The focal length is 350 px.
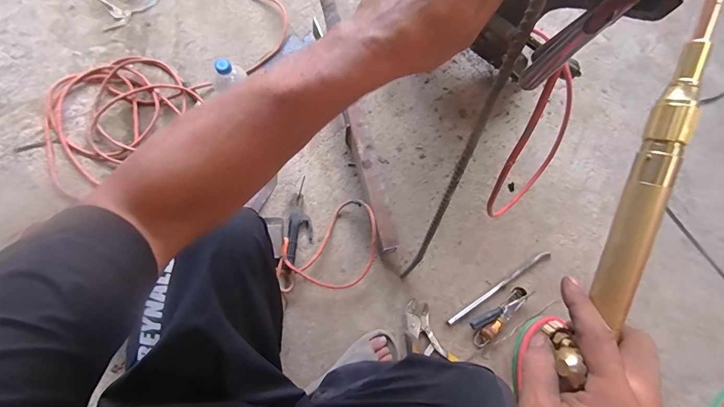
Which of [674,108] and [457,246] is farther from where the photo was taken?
[457,246]

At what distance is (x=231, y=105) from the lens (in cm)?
26.6

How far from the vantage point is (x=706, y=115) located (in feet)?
3.336

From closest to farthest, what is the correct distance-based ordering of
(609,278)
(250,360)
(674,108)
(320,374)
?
(674,108), (609,278), (250,360), (320,374)

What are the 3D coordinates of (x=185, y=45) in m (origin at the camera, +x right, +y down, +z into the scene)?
(-0.518, -0.465, 1.021)

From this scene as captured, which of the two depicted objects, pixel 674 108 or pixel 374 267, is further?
pixel 374 267

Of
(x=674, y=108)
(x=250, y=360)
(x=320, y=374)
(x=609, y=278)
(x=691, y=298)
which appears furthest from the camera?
(x=691, y=298)

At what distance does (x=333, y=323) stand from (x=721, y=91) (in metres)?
1.308

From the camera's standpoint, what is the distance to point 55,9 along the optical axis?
94.9 centimetres

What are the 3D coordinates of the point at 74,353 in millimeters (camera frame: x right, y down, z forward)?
(-181, 94, 218)

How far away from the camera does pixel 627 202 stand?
24.9cm

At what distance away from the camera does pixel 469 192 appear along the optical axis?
938 mm

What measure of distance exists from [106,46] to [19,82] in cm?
22.4

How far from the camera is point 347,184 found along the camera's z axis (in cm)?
93.2

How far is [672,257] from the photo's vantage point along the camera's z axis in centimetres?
92.1

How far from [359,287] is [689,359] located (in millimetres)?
817

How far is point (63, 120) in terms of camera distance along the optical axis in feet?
2.873

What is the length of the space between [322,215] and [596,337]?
28.06 inches

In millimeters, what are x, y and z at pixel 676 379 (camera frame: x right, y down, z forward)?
(744, 416, 823)

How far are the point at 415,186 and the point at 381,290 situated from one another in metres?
0.291

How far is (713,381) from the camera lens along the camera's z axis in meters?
0.818

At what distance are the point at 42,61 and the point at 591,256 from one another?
1539mm
